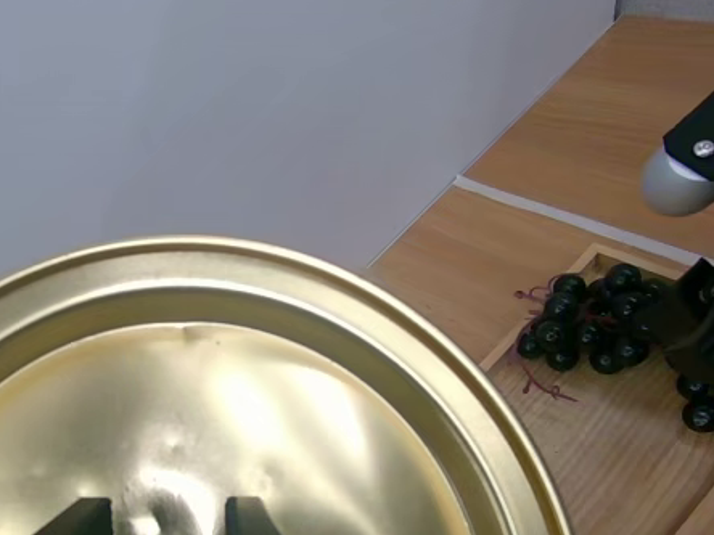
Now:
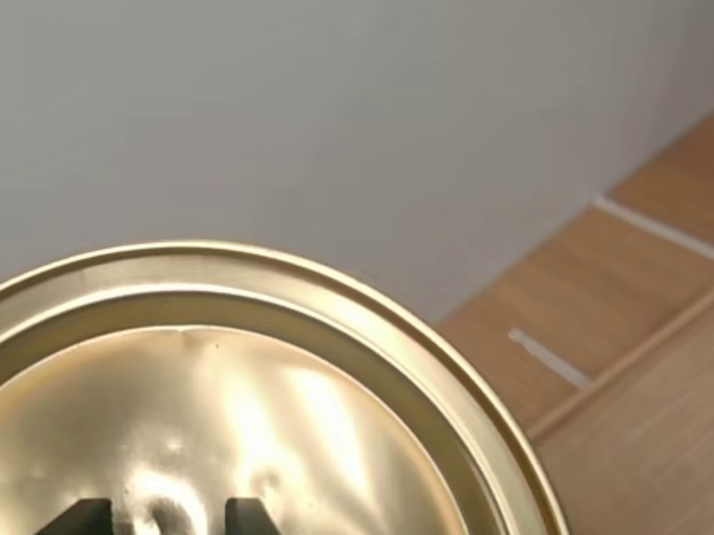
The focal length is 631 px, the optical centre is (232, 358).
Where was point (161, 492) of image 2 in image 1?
moved
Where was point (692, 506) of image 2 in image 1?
[599, 485]
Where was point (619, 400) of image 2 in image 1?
[510, 382]
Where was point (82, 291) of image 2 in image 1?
moved
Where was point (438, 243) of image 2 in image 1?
[300, 237]
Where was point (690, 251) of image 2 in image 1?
[553, 221]
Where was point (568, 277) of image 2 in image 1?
[440, 261]
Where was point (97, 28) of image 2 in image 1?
out of view
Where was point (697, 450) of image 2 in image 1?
[594, 424]
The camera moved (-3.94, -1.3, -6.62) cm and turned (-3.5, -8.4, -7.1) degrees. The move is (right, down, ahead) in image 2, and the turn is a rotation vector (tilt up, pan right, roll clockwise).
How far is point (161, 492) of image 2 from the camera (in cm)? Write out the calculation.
Match in image 1: it moved, so can't triangulate
Depth by eye: about 14.3 cm
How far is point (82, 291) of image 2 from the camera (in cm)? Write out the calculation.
Match in image 1: it moved, so can't triangulate
Depth by eye: about 14.7 cm
